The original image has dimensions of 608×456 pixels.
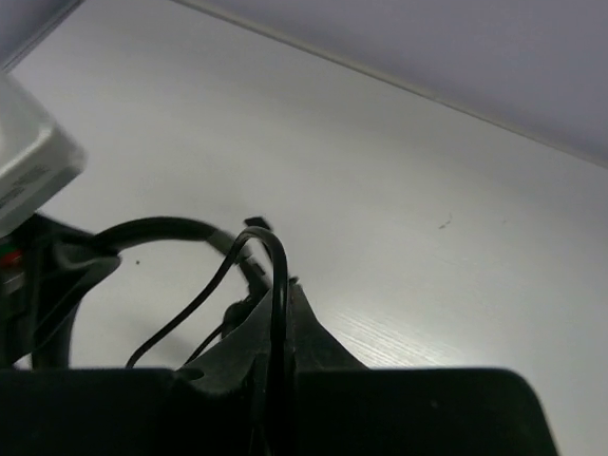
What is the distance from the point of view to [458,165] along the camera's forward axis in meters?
0.57

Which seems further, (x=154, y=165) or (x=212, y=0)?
(x=212, y=0)

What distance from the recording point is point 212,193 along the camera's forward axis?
20.81 inches

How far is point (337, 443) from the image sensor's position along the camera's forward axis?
2.9 cm

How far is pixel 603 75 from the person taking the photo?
49.8 centimetres

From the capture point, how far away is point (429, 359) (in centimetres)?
45.2

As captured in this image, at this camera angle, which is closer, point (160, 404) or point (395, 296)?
point (160, 404)

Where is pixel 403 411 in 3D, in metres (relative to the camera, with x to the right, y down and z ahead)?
(0.008, 0.014, 0.031)

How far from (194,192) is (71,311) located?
0.30 m

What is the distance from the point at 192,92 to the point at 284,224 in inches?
9.72

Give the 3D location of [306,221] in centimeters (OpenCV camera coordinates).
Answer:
(0.3, -0.8, 51.8)

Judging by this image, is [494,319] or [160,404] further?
[494,319]

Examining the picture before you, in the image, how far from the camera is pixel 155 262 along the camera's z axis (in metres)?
0.48

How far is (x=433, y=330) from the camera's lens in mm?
467

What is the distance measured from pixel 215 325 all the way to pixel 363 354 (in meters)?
0.17

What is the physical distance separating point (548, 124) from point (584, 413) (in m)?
0.38

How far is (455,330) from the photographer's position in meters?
0.47

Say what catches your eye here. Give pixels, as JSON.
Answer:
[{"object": "thin dark cable", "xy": [273, 244]}]
